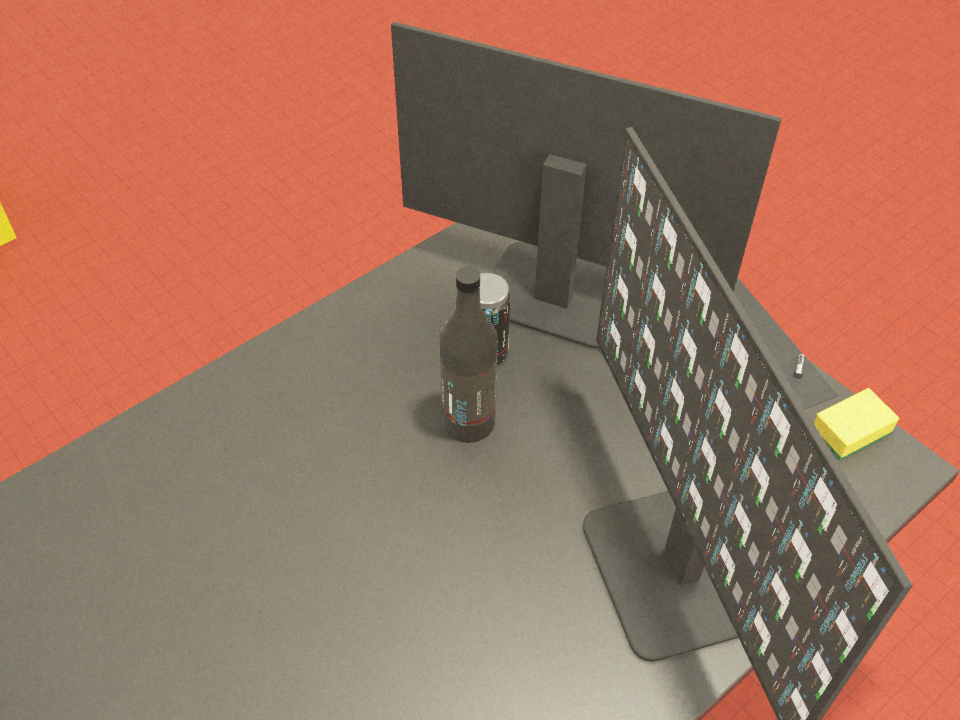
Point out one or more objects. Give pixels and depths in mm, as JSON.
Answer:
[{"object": "sponge", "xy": [855, 423], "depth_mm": 1468}]

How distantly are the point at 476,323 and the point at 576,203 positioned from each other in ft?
0.88

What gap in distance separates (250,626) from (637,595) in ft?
1.60

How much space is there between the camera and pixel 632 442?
4.893 feet

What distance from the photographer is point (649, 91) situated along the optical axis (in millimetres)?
1324

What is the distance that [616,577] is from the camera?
1.34m

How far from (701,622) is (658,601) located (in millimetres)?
58

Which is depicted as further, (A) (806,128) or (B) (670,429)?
(A) (806,128)

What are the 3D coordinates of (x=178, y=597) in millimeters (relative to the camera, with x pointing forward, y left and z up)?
(1334, 383, -302)

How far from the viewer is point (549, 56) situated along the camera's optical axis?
10.988ft

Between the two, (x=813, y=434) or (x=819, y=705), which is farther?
(x=819, y=705)

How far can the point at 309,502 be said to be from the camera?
1425mm

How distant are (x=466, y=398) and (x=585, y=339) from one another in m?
0.27

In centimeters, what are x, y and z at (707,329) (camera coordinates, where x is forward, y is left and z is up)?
(105.6, -22.9, 3.1)

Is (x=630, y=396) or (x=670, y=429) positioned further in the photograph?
(x=630, y=396)

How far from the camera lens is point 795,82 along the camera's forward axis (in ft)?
10.72

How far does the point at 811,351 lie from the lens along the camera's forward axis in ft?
8.42

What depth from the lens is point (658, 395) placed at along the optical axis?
123.7 cm
